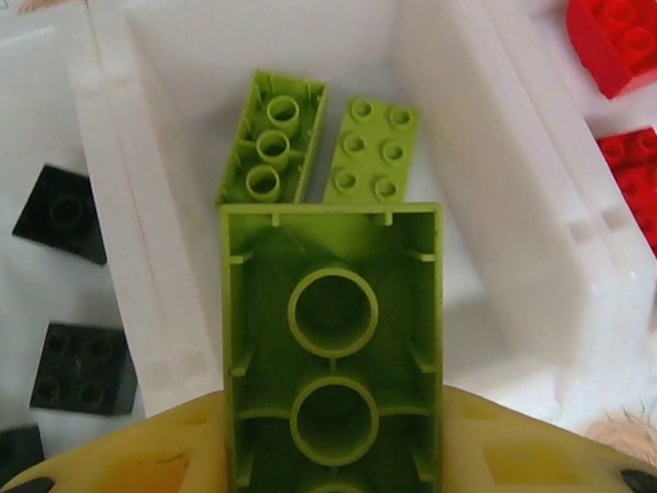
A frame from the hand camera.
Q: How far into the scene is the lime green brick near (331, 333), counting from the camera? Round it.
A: 9cm
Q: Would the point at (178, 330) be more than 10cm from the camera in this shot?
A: Yes
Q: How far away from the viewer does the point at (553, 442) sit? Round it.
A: 7cm
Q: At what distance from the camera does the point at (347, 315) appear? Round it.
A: 9cm
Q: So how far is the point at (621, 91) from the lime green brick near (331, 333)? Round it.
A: 21cm
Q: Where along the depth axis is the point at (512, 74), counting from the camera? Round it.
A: 16cm
